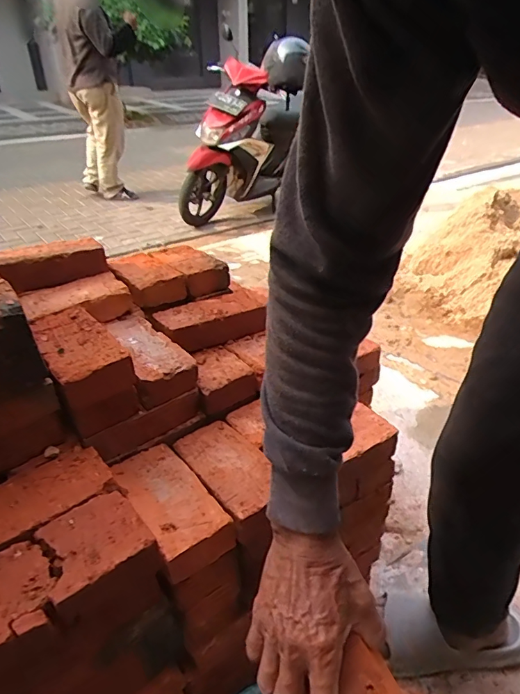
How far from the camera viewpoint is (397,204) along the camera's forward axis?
28.8 centimetres

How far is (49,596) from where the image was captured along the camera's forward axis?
0.361 meters

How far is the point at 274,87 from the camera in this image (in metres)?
2.483

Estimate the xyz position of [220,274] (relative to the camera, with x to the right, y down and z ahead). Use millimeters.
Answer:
(-64, -118, 744)

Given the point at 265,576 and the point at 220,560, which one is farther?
the point at 220,560

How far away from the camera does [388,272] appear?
0.354 metres

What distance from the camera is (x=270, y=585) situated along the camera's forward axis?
38.9 centimetres

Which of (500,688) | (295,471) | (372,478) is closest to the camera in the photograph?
(295,471)

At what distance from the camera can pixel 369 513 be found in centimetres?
62.6

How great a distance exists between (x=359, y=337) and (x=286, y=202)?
120 mm

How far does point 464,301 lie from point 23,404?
152.9 centimetres

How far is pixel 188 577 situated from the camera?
1.503 feet

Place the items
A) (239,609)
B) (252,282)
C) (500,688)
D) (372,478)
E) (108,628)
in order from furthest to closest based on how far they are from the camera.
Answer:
(252,282) > (500,688) > (372,478) > (239,609) > (108,628)

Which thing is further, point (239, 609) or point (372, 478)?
point (372, 478)

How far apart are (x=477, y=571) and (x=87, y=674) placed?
0.433 metres

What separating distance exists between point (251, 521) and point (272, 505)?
0.319 feet

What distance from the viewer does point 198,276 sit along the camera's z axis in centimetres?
72.6

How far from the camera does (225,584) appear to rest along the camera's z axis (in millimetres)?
498

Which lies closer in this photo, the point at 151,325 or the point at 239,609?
the point at 239,609

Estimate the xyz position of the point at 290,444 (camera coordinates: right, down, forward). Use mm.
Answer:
(25, 78, 367)

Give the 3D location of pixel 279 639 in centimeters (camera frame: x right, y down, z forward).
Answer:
(1.6, 23.1, 36.1)

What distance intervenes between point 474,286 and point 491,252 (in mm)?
160

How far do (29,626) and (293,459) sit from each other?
235 millimetres
